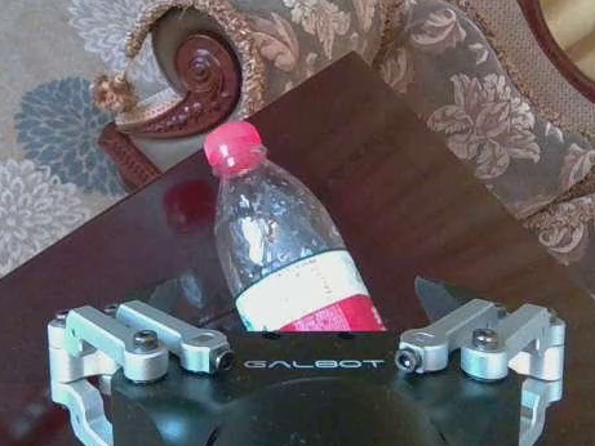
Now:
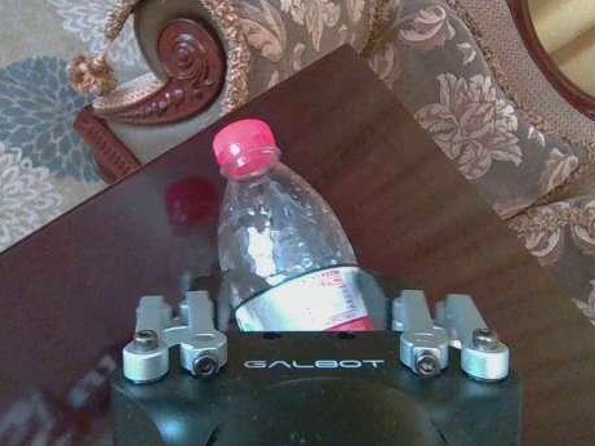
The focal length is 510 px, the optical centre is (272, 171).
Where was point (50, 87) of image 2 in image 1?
[75, 106]
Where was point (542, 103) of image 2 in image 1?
[559, 99]
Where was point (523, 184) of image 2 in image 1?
[543, 181]
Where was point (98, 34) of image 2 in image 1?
[119, 53]
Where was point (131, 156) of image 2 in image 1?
[153, 169]
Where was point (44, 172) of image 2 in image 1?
[72, 187]
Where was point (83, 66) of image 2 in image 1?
[105, 84]
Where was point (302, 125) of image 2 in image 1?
[311, 130]
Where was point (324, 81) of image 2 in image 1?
[331, 88]
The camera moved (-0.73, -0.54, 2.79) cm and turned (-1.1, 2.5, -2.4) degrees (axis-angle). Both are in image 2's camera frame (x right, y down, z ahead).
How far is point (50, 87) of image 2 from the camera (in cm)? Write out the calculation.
In image 1: (75, 106)
Lens distortion: small
With the camera's turn undone = (75, 106) rotated by (1.1, -2.5, 2.4) degrees = (52, 86)
Parallax in x = 52 - 50 = 2 px, too small to triangulate
Depth by eye ≈ 126.5 cm
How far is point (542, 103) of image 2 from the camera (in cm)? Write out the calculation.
In image 1: (559, 99)
Lens distortion: small
With the camera's turn undone = (559, 99) rotated by (1.1, -2.5, 2.4) degrees = (534, 102)
Parallax in x = 534 - 542 = -8 px, too small to triangulate
Depth by eye ≈ 141.6 cm
